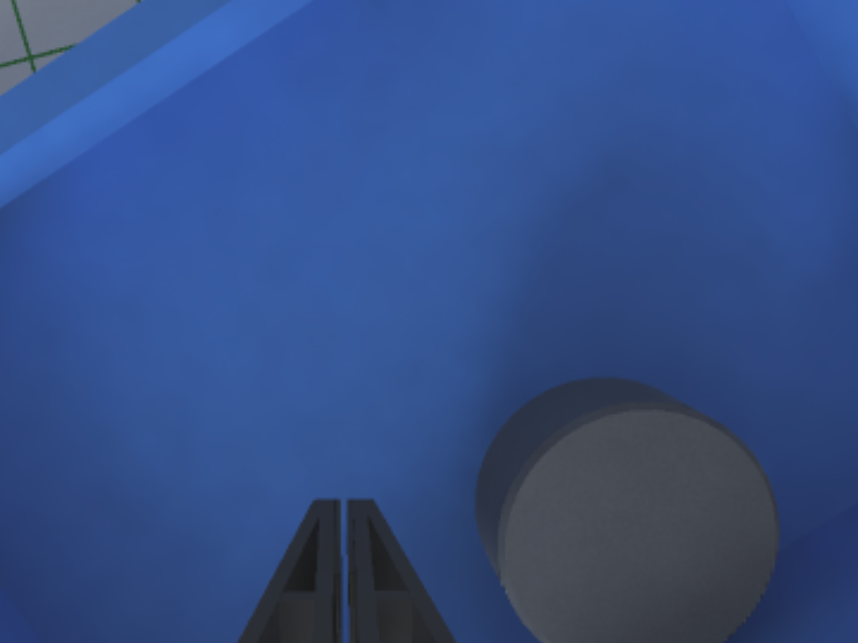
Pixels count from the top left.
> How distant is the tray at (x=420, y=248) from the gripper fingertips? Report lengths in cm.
5
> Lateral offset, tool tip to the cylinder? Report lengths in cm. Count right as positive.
+4
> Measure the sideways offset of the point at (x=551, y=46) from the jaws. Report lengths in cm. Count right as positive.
+3
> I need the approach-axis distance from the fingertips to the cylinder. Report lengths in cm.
1
